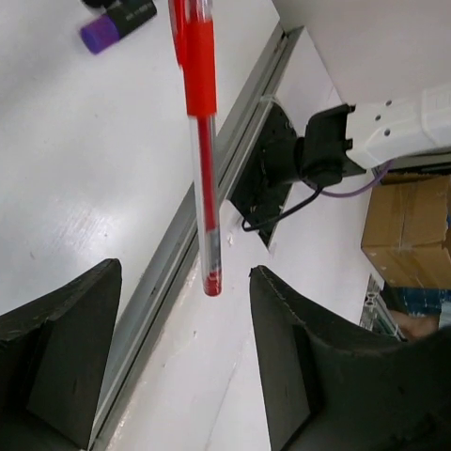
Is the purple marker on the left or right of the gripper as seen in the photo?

Left.

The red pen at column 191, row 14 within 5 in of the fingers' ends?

Yes.

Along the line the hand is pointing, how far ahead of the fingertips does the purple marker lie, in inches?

~12.7 in.

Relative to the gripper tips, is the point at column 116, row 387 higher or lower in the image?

Lower.

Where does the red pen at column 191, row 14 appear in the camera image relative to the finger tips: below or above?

Above.

